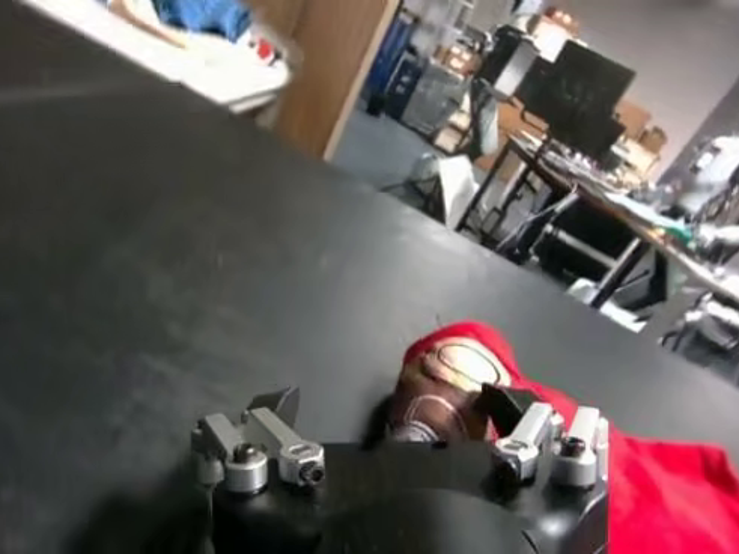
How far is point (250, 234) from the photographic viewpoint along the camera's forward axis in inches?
13.47

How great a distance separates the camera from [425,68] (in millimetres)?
5935

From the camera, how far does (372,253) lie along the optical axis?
0.416 meters

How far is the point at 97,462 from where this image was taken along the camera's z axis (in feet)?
0.535

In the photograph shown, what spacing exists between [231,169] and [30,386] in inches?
10.84

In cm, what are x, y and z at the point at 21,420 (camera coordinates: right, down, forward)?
(-11.4, 4.7, 16.2)

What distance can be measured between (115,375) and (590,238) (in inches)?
159.60

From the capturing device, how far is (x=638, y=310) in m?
2.818

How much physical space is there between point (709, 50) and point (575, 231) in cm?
407.7

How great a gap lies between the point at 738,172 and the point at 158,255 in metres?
2.836

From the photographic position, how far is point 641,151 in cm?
601.2

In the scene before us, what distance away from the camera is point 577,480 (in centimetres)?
15.7

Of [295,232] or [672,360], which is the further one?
[672,360]

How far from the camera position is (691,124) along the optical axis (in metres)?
6.216

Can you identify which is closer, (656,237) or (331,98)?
(331,98)

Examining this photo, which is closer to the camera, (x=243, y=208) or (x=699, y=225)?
(x=243, y=208)

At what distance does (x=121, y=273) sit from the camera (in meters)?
0.245

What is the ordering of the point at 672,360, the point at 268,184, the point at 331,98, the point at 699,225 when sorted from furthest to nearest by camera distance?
the point at 699,225, the point at 331,98, the point at 672,360, the point at 268,184

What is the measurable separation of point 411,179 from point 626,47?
4.474m

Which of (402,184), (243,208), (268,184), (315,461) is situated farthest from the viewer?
(402,184)

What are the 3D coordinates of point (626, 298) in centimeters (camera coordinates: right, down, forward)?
(153.0, 12.9, 291.3)

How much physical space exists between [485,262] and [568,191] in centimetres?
173.9

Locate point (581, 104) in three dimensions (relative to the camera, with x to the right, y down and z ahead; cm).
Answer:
(85.5, -69.3, 197.7)
